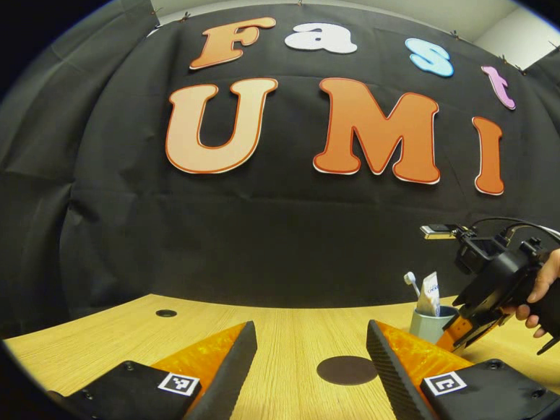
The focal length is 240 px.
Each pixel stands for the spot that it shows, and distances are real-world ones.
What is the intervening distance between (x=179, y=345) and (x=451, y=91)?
1120 mm

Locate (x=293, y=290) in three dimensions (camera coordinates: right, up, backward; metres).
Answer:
(0.031, -0.248, -0.590)

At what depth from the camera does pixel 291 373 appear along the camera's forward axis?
28.9 cm

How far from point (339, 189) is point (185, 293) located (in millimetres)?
548

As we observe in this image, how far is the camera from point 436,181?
55.1 cm

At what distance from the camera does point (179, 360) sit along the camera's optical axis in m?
0.085

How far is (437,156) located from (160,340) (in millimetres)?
878

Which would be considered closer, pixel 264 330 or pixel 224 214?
pixel 264 330

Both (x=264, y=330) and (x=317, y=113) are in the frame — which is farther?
(x=317, y=113)

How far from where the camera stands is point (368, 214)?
57.0cm

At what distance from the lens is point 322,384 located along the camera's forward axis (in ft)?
0.834

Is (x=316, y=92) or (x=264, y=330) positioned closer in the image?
(x=264, y=330)

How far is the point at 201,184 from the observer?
585 mm

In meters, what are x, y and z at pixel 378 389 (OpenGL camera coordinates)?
(0.136, -0.304, -0.221)

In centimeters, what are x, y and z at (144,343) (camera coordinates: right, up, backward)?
(-27.7, -28.2, -32.1)

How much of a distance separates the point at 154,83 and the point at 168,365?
2.666 feet

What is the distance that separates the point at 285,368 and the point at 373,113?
70.5cm

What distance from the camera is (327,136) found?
0.559 m

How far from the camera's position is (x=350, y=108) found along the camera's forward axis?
0.556 m

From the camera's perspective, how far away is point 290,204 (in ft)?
1.886

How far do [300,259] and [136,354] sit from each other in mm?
465
